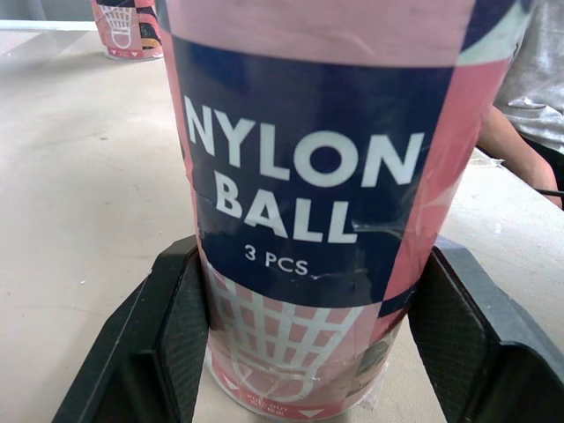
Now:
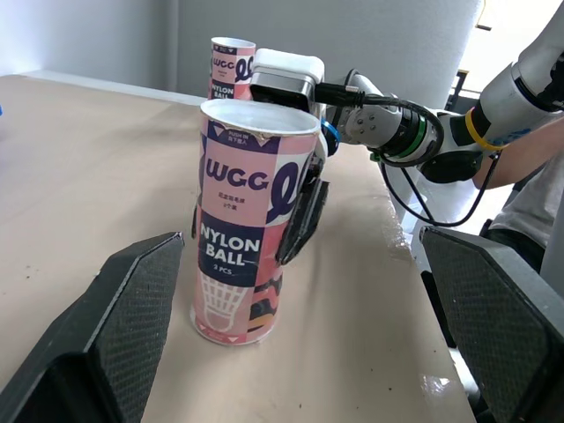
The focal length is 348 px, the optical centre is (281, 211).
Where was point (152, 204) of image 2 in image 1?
[37, 170]
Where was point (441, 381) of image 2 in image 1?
out of view
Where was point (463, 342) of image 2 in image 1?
on the gripper
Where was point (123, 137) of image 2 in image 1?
out of view
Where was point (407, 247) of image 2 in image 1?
hidden
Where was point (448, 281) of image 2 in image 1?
on the gripper
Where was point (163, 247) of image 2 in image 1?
on the gripper
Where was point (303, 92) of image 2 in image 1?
out of view
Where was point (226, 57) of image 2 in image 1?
out of view
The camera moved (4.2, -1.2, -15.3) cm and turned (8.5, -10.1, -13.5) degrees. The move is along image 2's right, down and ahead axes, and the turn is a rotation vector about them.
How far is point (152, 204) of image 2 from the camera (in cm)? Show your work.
Same point in image 1: (37, 170)
Lens distortion: small
Without the rotation = (37, 170) rotated by (-8.5, 10.1, 13.5) degrees = (130, 180)
Disparity in y = 180 - 204 = -24 px
Pixels from centre = 180 - 211 = -31 px
Depth = (focal length * move down - pixels from centre * move ahead) / disparity = (348 * (-1.2) - (-31) * (-15.3)) / (-24) = (-417.6 - 474.3) / (-24) = -891.9 / (-24) = 37.2 cm
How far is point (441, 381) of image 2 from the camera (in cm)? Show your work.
Same point in image 1: out of view, so can't triangulate
Depth by eye ≈ 22.9 cm
